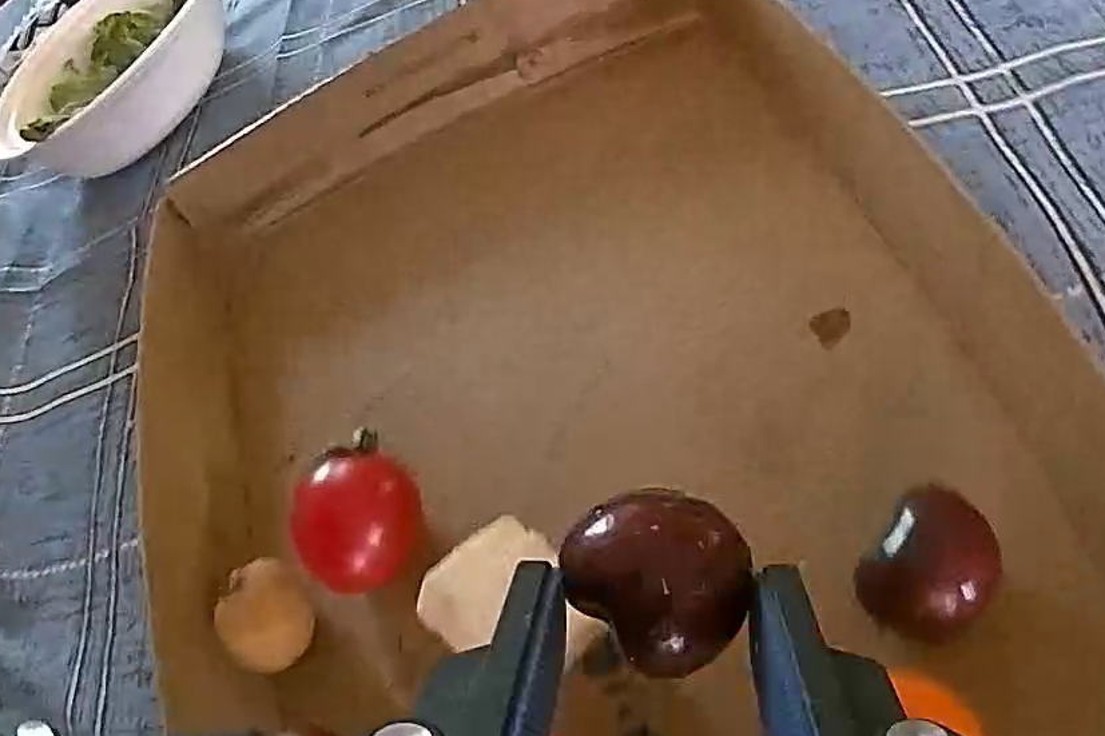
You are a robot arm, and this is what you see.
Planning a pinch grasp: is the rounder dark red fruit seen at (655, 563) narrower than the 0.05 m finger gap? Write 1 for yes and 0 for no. 1
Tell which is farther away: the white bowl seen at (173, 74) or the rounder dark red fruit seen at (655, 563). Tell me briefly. The white bowl is further away.
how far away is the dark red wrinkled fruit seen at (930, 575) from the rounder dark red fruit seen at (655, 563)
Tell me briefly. Approximately 0.061 m.
